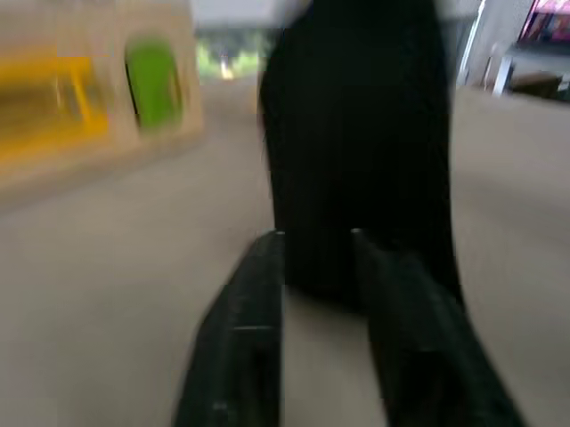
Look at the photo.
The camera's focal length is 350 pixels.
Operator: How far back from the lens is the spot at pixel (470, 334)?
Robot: 6.2 centimeters
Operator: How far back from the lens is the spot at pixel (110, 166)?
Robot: 31.6 centimeters
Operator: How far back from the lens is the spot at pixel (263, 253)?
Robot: 8.2 centimeters
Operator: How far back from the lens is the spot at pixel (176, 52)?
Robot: 31.3 centimeters
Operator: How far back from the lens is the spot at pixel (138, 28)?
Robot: 28.6 centimeters
